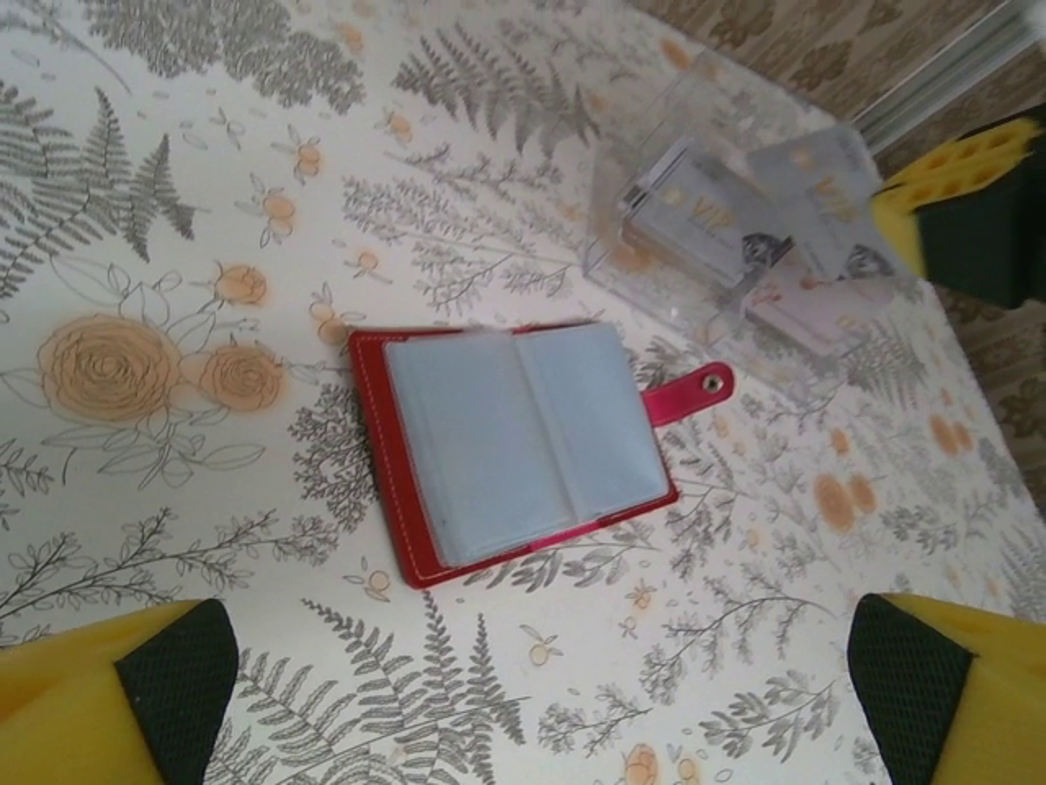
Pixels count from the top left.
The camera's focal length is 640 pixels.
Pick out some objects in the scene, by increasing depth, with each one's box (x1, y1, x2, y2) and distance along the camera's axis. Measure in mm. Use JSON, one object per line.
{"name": "red card holder", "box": [348, 329, 734, 589], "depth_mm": 241}
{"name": "clear plastic box", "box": [583, 52, 909, 399], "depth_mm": 365}
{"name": "pink card", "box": [742, 247, 896, 357], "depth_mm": 415}

